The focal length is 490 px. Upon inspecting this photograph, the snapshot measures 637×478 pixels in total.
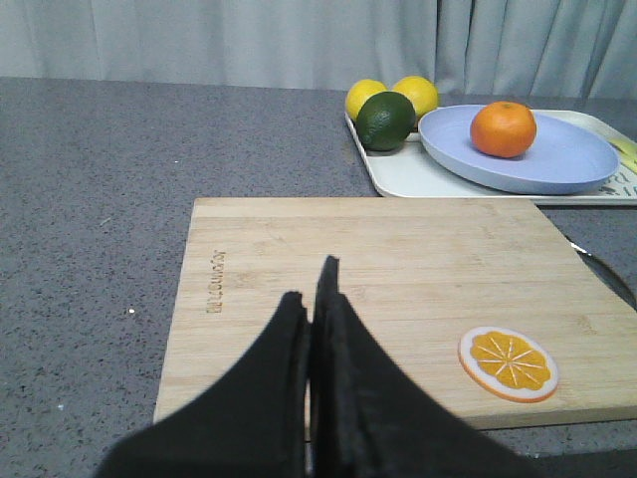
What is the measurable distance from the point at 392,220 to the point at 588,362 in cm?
18.7

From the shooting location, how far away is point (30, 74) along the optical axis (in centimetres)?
74.6

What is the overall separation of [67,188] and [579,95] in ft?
2.706

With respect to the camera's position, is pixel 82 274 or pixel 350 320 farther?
pixel 82 274

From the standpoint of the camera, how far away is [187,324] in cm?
31.4

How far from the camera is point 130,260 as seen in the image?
39.2 cm

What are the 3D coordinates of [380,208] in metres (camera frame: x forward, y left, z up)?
(0.455, -0.057, 0.008)

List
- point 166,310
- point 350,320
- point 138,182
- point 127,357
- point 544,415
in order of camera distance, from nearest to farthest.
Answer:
point 350,320 → point 544,415 → point 127,357 → point 166,310 → point 138,182

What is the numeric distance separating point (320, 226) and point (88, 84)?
20.50 inches

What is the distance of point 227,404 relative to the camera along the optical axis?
0.228ft

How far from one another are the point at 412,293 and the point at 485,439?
297 mm

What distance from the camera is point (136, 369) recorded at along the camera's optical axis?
0.991ft

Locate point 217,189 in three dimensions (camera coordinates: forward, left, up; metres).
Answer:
(0.500, 0.104, 0.028)

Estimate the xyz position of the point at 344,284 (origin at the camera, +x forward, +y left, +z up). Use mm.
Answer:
(361, -19, -50)

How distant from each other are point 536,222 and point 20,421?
0.423 meters

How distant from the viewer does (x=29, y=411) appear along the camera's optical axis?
0.273m

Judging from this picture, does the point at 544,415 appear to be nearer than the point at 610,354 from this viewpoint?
Yes

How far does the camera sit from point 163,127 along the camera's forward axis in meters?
0.625

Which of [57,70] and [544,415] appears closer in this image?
[544,415]

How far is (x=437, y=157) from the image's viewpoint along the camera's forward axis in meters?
0.550

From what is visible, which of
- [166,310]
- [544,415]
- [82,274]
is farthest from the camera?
[82,274]

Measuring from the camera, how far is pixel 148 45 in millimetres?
740

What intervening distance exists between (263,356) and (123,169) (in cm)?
48.3
